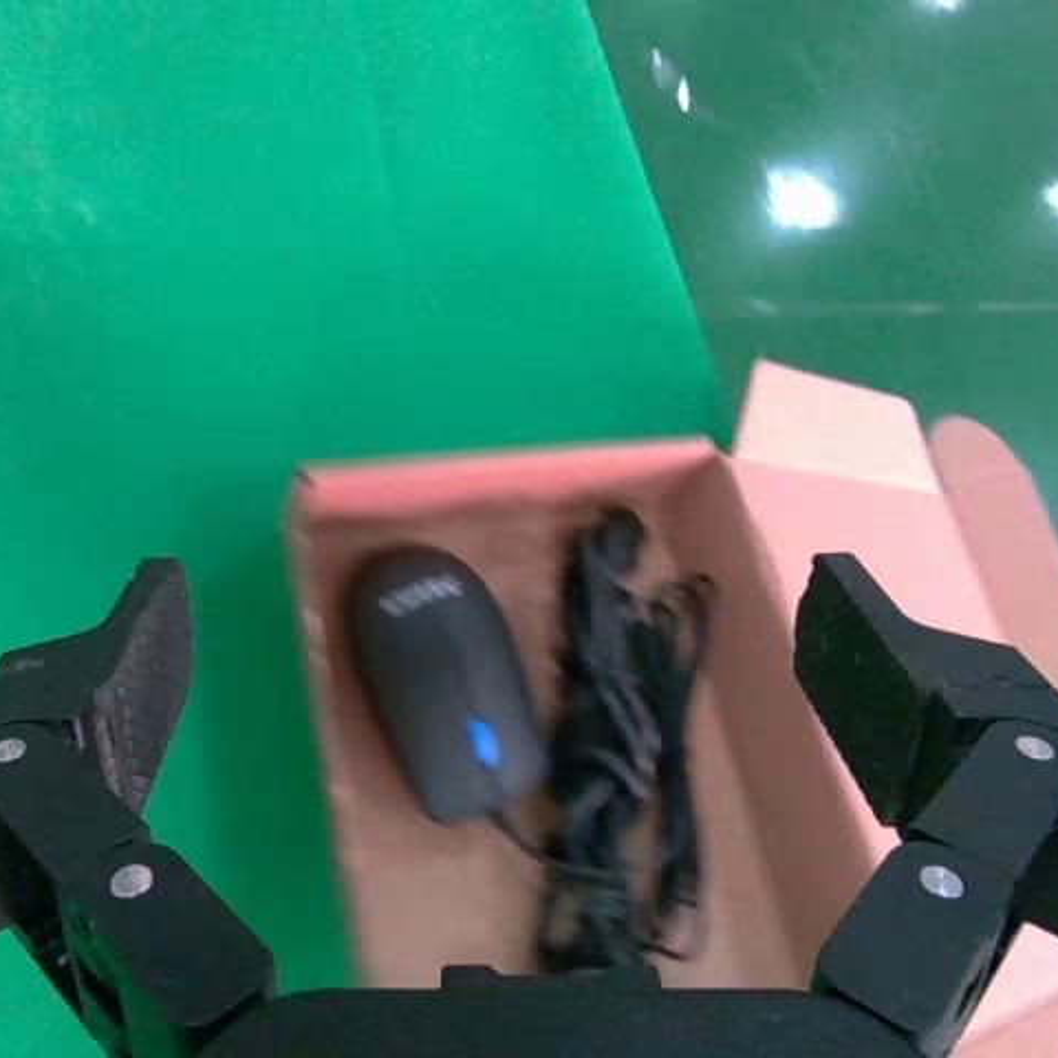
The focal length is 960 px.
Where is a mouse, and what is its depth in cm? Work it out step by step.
Location: (446, 686)
Opposite edges: (389, 551), (503, 816)
Span in the image = sqrt((503 - 389)^2 + (816 - 551)^2) = 288 px
Physical span ≈ 9.9 cm
Depth = focal length * physical span / span in the image = 960 * 9.9 / 288 = 33.0 cm
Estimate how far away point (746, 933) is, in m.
0.349
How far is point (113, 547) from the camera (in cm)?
35.0
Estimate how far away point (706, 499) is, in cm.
38.7
